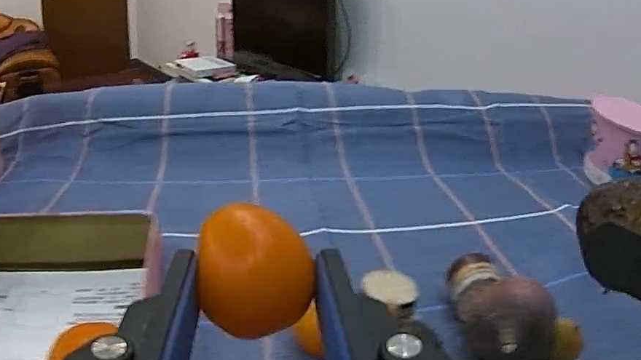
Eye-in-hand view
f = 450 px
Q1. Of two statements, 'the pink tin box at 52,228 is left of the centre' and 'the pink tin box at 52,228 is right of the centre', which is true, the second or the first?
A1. the first

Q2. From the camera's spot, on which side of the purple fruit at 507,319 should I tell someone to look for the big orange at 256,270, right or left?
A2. left

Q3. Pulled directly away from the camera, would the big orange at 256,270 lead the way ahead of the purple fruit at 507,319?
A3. no

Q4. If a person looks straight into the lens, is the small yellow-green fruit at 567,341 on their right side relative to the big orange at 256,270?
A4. no

